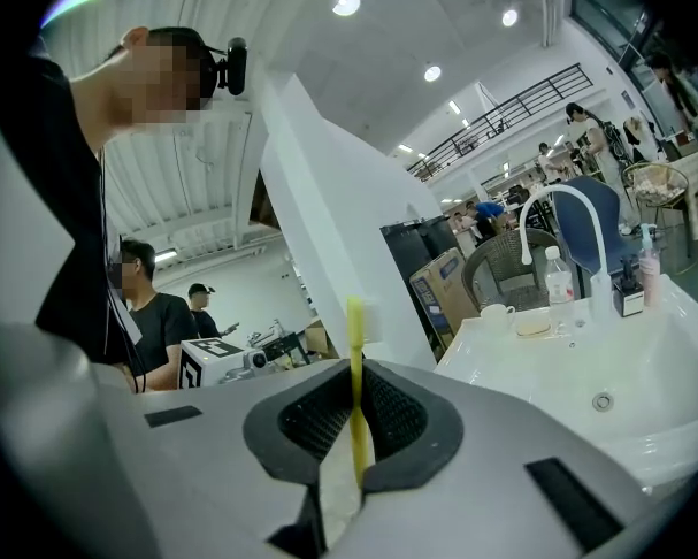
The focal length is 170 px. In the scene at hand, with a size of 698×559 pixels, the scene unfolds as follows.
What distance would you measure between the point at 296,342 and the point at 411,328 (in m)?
1.306

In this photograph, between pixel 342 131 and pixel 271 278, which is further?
pixel 271 278

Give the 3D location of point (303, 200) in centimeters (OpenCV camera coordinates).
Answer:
(-21.2, -35.9, 74.4)

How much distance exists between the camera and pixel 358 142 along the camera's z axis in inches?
101.88

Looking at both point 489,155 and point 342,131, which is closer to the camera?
point 342,131

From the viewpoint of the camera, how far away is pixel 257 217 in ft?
9.031

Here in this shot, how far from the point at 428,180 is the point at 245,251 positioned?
577.5 centimetres

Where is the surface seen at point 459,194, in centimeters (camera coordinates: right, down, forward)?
(345.7, -267.7, 456.3)

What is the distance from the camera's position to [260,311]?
11.662 feet

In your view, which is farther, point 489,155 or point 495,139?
point 489,155

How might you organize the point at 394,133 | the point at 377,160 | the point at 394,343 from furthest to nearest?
1. the point at 394,133
2. the point at 377,160
3. the point at 394,343

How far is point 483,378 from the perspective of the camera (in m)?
0.323

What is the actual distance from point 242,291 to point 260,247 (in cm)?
105.1

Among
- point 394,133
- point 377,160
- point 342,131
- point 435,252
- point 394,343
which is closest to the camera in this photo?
point 394,343

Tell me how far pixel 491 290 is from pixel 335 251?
0.992 m

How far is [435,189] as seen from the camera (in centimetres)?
500.5

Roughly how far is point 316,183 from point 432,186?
19.378ft

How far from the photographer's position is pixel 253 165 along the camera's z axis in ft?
5.138

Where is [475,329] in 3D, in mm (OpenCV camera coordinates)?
(426, 172, 495)

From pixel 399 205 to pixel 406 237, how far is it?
5.948 feet

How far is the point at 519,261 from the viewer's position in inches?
29.07

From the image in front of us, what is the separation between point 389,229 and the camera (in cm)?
109.6

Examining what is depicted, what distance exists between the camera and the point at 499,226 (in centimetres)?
299.1
